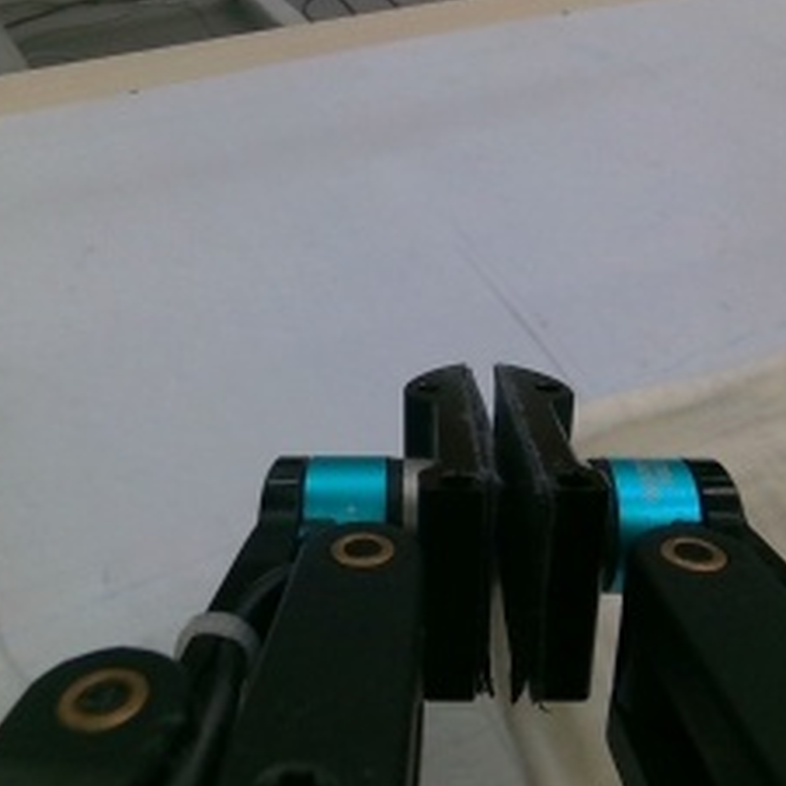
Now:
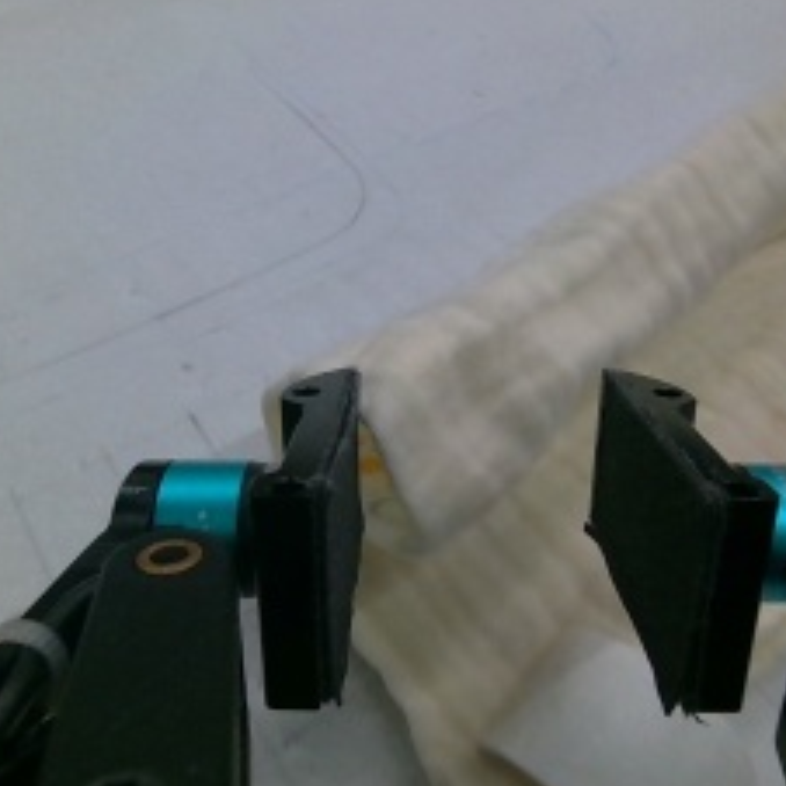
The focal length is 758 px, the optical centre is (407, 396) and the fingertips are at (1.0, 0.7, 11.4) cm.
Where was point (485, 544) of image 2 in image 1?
out of view
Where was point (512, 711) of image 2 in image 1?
out of view
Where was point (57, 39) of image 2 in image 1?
[256, 198]
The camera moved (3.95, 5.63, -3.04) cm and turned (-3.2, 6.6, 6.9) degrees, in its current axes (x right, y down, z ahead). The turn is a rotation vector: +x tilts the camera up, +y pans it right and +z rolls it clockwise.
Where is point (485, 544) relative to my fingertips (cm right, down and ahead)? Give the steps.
Match in image 1: out of view, so can't triangulate
Depth by eye ≈ 14.8 cm
Right of the camera = (x − centre x) × depth / focal length = (485 − 407) × 14.8 / 758 = 1.5 cm
Down from the camera = (y − centre y) × depth / focal length = (544 − 396) × 14.8 / 758 = 2.9 cm
From the fingertips = (right, down, depth) − fingertips = (1.5, 2.9, 14.8) − (1.0, 0.7, 11.4) = (0.5, 2.2, 3.4) cm
Between the fingers? no
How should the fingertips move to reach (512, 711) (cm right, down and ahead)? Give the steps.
Match in image 1: out of view, so can't triangulate
Depth by eye ≈ 11.8 cm
Right of the camera = (x − centre x) × depth / focal length = (512 − 407) × 11.8 / 758 = 1.6 cm
Down from the camera = (y − centre y) × depth / focal length = (711 − 396) × 11.8 / 758 = 4.9 cm
From the fingertips = (right, down, depth) − fingertips = (1.6, 4.9, 11.8) − (1.0, 0.7, 11.4) = (0.6, 4.2, 0.4) cm
Between the fingers? no
